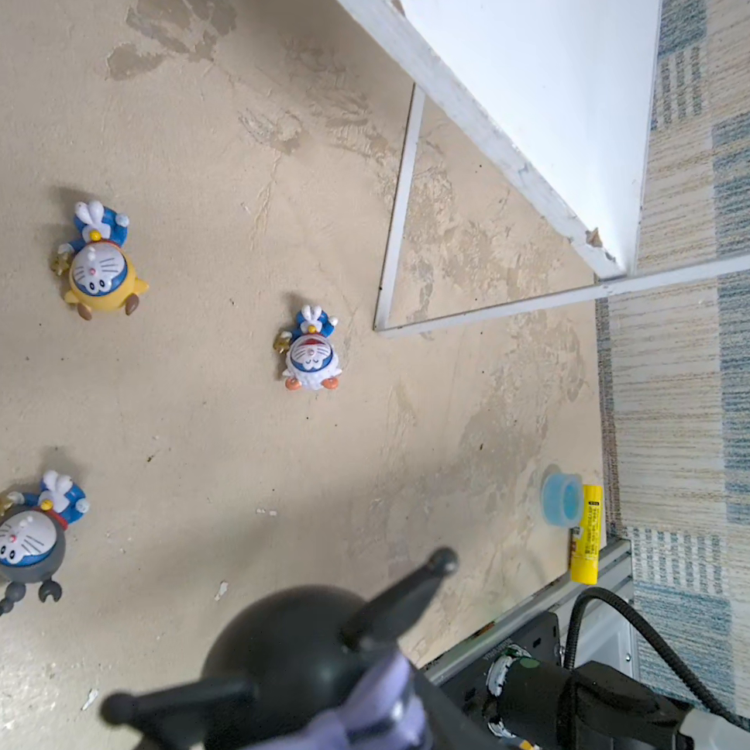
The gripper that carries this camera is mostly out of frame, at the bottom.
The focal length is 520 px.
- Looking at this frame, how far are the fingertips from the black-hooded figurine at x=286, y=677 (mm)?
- 22 millimeters.
